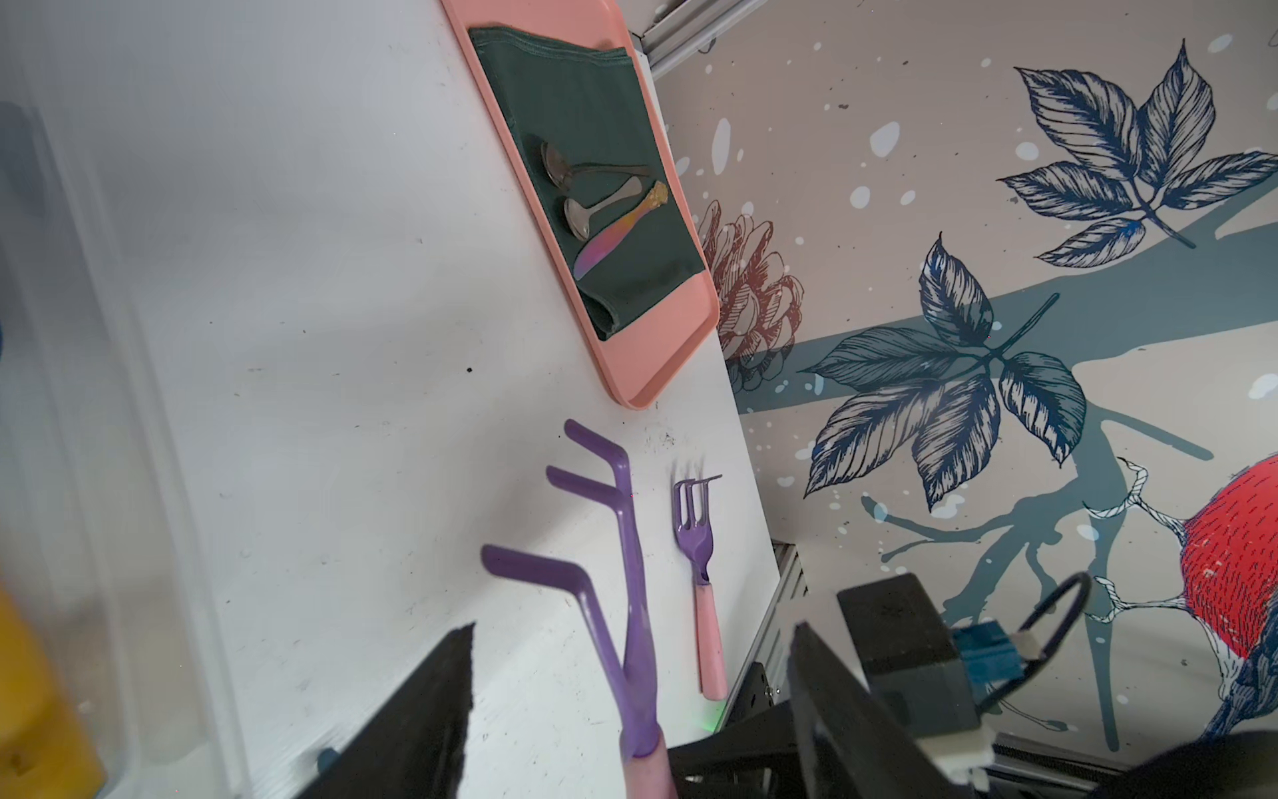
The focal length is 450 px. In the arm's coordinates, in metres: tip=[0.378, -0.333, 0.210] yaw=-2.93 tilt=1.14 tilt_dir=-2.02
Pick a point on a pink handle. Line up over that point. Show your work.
Pink handle: at (707, 620)
Spot straight below the gripper: (295, 596)
Offset right in the image ≈ 0.369 m
Offset up in the image ≈ -0.043 m
Image right, in the arm's axes = (cos(yaw), sin(yaw)) = (cos(-2.93), sin(-2.93)) = (-0.978, -0.210)
Image up, in the arm's axes = (-sin(yaw), cos(yaw)) = (0.210, -0.978)
Move = offset right · image right + offset up · image up = 0.369 · (-0.978, -0.210) + (-0.043) · (0.210, -0.978) = (-0.370, -0.035) m
Target = tip + move = (0.378, -0.333) + (-0.370, -0.035) = (0.008, -0.368) m
Distance to move = √((-0.370)² + (-0.035)²) = 0.372 m
Lined up before moving (within 0.02 m)? 0.372 ≥ 0.02, so no
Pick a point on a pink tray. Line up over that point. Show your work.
Pink tray: at (641, 359)
Spot straight below the gripper: (295, 596)
Offset right in the image ≈ 0.258 m
Offset up in the image ≈ 0.194 m
Image right, in the arm's axes = (cos(yaw), sin(yaw)) = (cos(-2.93), sin(-2.93)) = (-0.978, -0.210)
Image up, in the arm's axes = (-sin(yaw), cos(yaw)) = (0.210, -0.978)
Move = offset right · image right + offset up · image up = 0.258 · (-0.978, -0.210) + 0.194 · (0.210, -0.978) = (-0.212, -0.244) m
Target = tip + move = (0.378, -0.333) + (-0.212, -0.244) = (0.166, -0.577) m
Distance to move = √((-0.212)² + (-0.244)²) = 0.323 m
Lined up before moving (within 0.02 m)? 0.323 ≥ 0.02, so no
